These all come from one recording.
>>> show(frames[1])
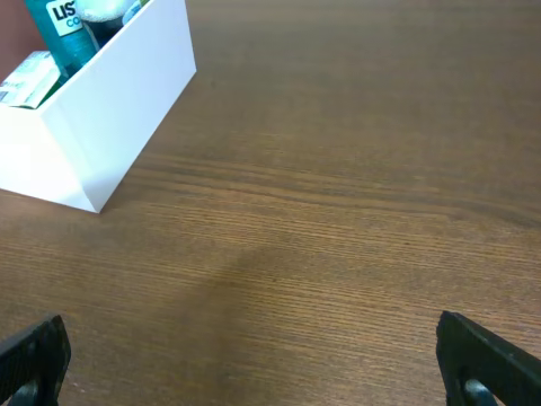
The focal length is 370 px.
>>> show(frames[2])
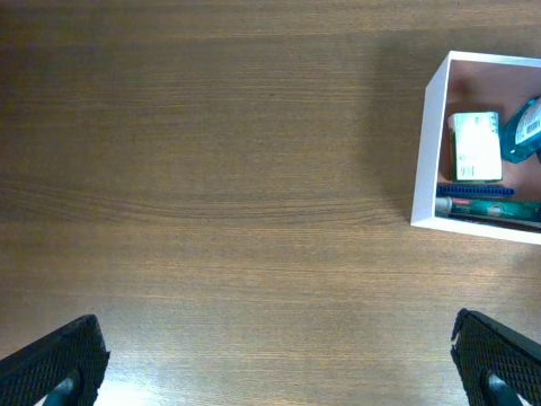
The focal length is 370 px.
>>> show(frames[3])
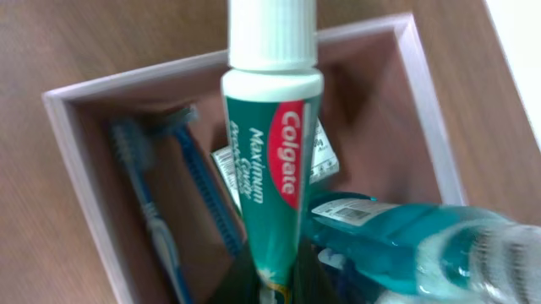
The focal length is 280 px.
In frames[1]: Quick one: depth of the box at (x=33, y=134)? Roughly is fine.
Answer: It's roughly 21 centimeters from the lens.
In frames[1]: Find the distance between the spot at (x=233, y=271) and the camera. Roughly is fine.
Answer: Maybe 24 centimeters.
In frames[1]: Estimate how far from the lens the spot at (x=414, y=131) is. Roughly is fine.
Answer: Looks like 32 centimeters.
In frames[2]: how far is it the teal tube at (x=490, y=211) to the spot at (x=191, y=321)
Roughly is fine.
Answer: Around 40 centimeters.
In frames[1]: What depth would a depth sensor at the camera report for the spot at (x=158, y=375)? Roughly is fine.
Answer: Somewhere near 20 centimeters.
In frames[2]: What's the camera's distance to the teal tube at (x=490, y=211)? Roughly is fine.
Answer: The depth is 43 centimeters.
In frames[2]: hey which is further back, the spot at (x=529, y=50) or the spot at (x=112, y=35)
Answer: The spot at (x=112, y=35) is the farther one.
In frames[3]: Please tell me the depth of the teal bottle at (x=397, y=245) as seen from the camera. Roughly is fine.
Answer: 13 centimeters.
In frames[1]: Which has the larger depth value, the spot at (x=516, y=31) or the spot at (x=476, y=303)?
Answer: It would be the spot at (x=516, y=31).
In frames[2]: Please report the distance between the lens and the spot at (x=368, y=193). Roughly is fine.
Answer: It's roughly 48 centimeters from the lens.
